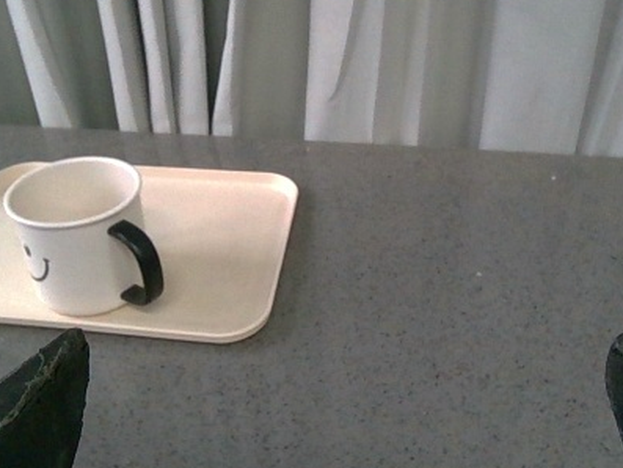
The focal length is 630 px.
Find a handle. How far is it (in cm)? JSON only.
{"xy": [131, 234], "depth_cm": 42.7}
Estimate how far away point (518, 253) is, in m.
0.52
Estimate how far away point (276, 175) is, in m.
0.61
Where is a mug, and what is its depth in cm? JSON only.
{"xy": [79, 256], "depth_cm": 42.8}
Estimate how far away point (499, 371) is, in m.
0.41
